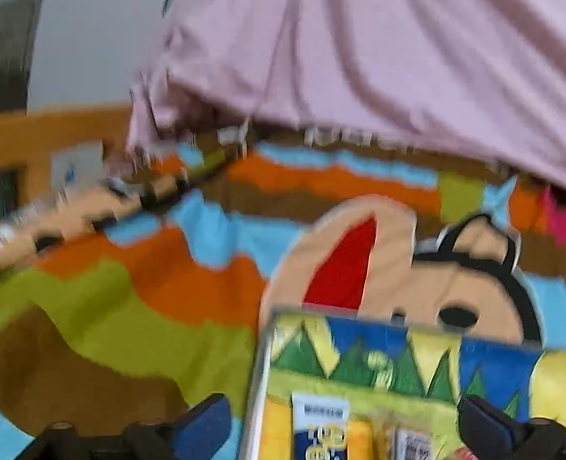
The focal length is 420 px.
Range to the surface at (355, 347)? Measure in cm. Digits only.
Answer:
34.4
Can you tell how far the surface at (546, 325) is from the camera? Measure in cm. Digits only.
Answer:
38.7
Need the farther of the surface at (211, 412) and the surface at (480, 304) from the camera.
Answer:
surface at (480, 304)
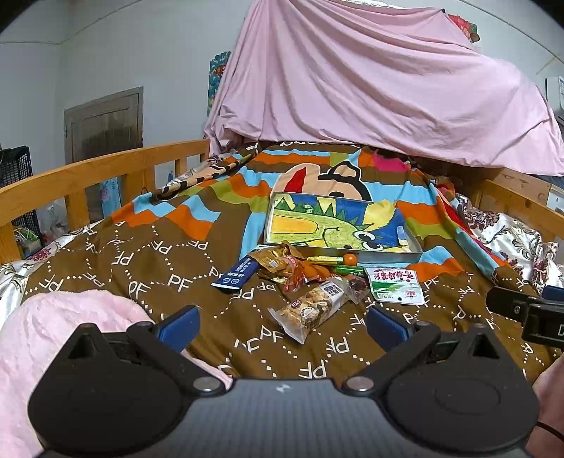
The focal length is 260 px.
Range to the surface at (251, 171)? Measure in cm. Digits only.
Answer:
82.0
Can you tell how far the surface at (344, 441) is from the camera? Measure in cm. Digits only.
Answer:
4.0
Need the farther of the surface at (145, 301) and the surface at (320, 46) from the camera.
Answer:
surface at (320, 46)
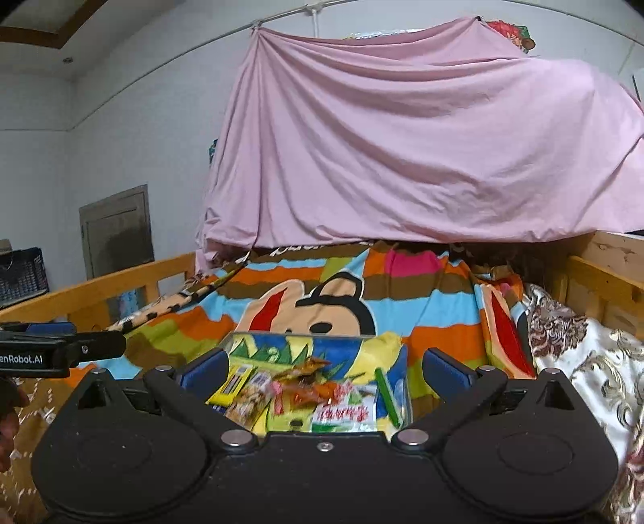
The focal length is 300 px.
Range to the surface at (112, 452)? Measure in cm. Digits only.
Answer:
4.1
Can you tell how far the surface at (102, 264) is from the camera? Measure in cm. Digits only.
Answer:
169.1
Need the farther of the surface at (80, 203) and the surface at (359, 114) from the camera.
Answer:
surface at (80, 203)
